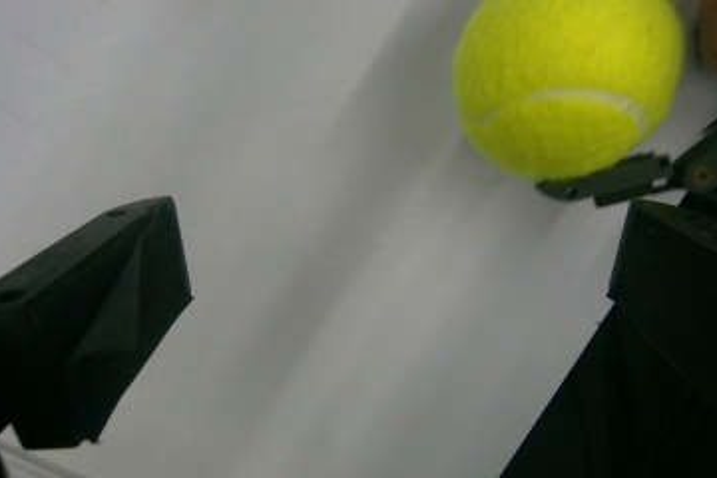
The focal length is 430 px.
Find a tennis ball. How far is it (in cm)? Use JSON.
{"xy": [568, 64], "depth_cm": 11.5}
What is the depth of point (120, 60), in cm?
19.1
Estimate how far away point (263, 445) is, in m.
0.22
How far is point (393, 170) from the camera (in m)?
0.21
